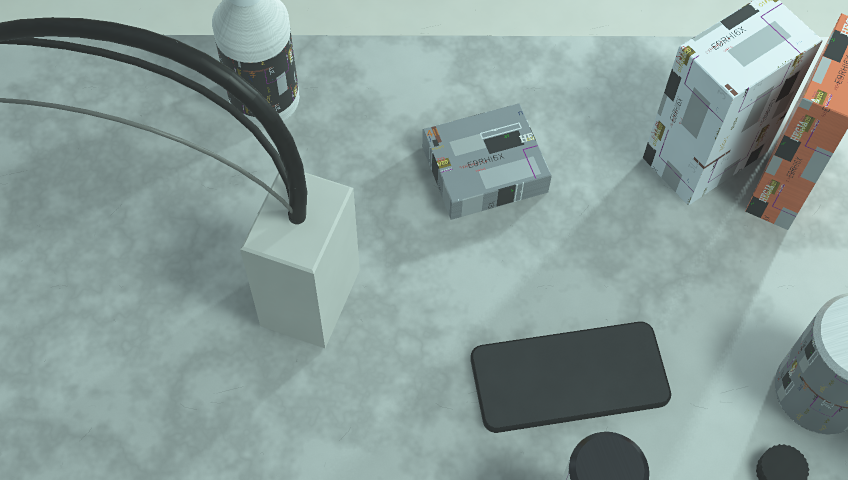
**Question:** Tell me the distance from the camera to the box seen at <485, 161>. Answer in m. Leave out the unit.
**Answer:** 1.007

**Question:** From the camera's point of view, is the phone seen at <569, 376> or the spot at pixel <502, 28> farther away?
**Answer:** spot at pixel <502, 28>

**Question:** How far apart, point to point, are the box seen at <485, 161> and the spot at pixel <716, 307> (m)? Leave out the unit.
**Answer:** 0.228

